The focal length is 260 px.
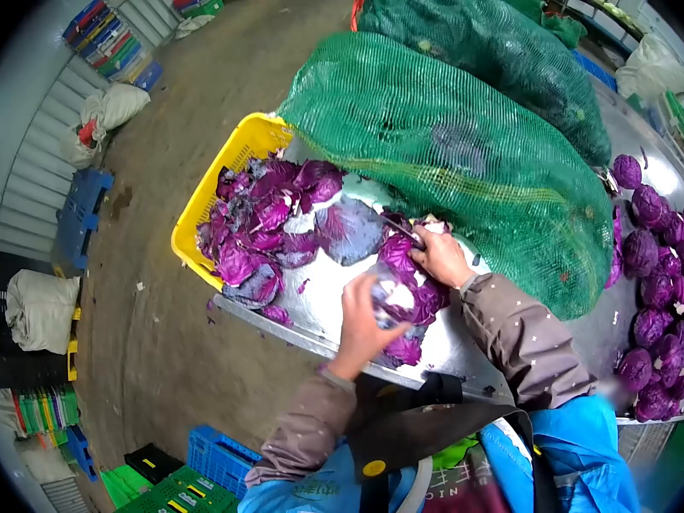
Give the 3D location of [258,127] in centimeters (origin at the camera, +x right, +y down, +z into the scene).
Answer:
(-31.9, -49.2, 87.5)

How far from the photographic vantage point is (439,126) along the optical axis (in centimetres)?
36.8

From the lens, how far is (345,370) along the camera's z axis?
34.2 cm

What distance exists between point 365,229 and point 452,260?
173 mm

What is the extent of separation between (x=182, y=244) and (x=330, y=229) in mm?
662

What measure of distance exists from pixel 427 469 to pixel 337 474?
10.0cm

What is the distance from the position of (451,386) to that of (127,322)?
2.204 meters

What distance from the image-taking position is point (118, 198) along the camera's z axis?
1689 millimetres

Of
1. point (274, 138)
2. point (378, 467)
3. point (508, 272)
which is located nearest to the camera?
point (378, 467)

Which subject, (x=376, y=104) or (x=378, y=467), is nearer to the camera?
(x=378, y=467)

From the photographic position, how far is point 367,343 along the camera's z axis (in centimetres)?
34.5

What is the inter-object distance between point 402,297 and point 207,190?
2.703 ft

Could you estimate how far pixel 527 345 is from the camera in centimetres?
23.3

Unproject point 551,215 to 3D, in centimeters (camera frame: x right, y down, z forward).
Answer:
(36.7, -7.5, 34.6)

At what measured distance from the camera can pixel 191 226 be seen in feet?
2.828

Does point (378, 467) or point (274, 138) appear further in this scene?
point (274, 138)

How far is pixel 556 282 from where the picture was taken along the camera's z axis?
12.95 inches

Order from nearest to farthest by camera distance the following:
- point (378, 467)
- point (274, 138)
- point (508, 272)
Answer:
point (378, 467) → point (508, 272) → point (274, 138)

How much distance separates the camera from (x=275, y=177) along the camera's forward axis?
53.7 cm

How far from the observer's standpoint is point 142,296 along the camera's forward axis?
148.0cm

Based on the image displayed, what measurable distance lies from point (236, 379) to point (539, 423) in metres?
1.473

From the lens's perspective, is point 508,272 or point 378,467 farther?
point 508,272

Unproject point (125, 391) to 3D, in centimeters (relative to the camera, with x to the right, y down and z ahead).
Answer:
(-182.5, 111.2, 140.3)
